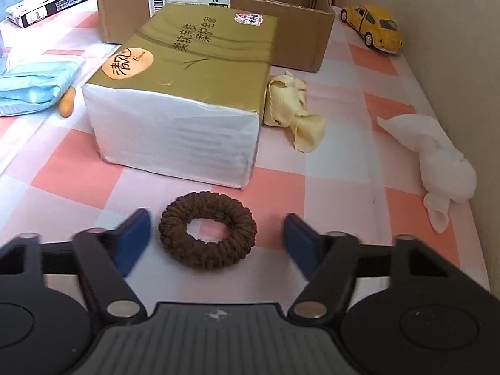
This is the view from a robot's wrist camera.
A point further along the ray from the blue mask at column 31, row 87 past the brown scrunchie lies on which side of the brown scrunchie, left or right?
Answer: Right
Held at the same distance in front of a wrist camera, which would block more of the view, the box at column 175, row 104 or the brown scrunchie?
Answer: The box
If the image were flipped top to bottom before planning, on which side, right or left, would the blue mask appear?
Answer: Left
